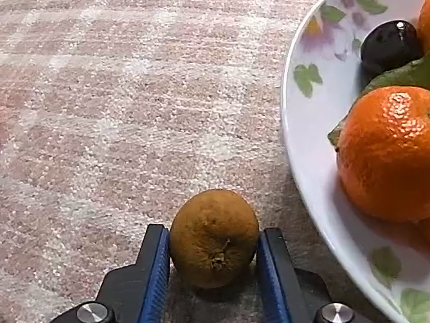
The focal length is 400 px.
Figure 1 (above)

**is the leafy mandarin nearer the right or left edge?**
right

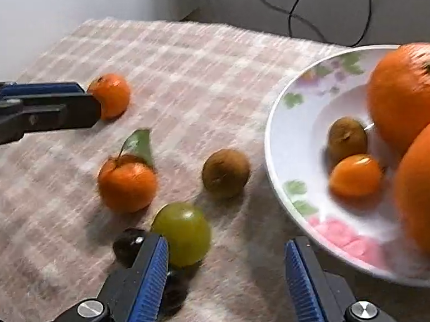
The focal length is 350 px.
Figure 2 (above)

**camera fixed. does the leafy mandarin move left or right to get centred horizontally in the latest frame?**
right

